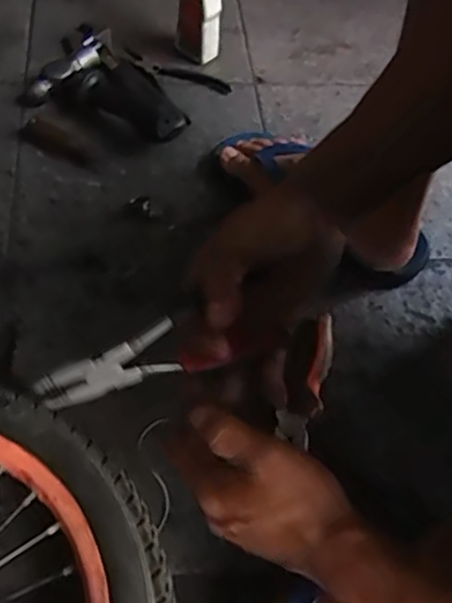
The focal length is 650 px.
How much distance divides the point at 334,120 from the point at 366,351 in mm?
335

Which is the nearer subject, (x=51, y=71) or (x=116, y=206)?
(x=116, y=206)

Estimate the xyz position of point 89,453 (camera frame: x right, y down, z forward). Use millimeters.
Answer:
(-103, 114, 494)

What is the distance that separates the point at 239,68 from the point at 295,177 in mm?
487

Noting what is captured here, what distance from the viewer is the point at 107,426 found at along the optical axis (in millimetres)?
576

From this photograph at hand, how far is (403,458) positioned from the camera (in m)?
0.604

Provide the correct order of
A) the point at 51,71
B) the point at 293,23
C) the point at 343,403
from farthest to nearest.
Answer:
the point at 293,23
the point at 51,71
the point at 343,403

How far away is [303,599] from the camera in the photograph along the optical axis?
47.1cm

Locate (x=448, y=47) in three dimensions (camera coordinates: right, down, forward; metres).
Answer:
(0.141, -0.162, 0.412)

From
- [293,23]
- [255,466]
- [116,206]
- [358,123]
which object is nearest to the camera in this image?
[255,466]

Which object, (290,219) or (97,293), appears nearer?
(290,219)

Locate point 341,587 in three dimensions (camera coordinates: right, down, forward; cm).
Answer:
(6.3, 15.7, 37.0)

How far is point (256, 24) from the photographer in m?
0.905

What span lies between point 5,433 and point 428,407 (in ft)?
1.251

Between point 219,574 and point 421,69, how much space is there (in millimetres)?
400

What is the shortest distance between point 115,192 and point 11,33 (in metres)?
0.334

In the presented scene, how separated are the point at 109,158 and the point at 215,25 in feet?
0.760

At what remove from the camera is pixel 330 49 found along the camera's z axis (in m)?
0.911

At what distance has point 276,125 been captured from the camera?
81.3 cm

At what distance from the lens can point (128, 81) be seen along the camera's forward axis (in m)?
0.791

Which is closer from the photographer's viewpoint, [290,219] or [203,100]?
[290,219]

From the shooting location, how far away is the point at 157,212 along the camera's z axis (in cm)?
71.3

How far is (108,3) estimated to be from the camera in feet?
3.038
